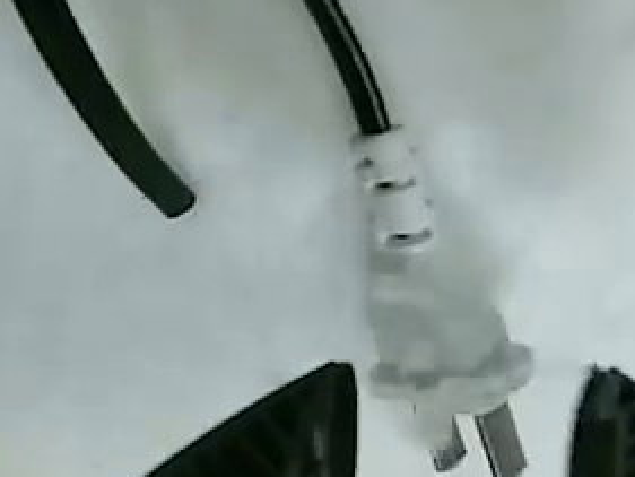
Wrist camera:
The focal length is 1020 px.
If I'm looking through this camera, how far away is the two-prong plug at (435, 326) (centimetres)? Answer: 15 centimetres
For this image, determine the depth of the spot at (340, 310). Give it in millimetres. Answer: 154 millimetres
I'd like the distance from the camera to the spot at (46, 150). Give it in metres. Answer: 0.15 metres
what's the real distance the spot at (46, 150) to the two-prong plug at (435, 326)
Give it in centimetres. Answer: 6 centimetres
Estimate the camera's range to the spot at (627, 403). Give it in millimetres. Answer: 119 millimetres
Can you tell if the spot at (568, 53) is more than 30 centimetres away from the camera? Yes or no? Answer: no
